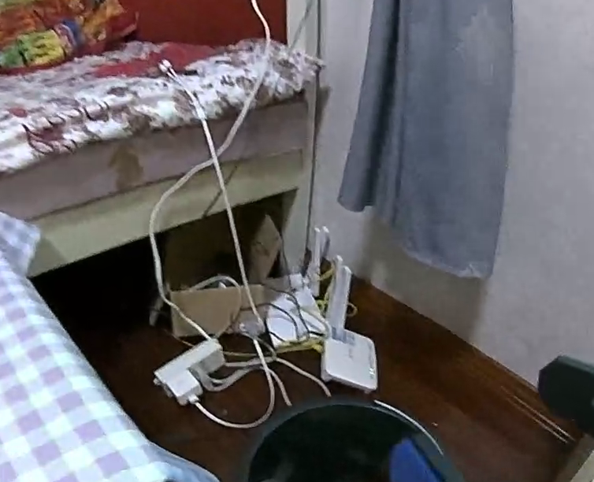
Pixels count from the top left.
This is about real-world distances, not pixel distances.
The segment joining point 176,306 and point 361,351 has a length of 38.0 cm.
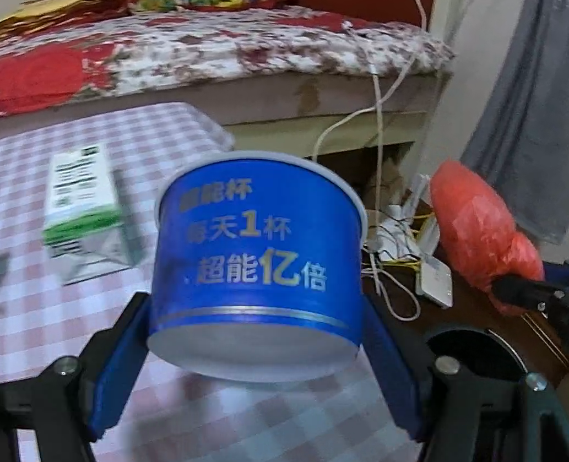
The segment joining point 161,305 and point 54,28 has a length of 107.2 cm.
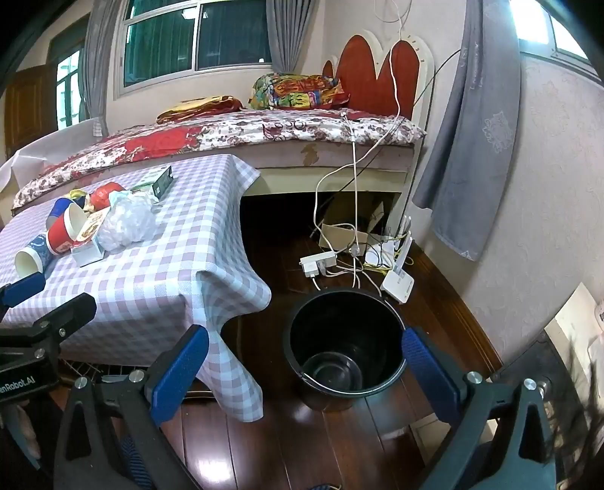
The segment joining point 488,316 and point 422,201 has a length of 44.4 cm.
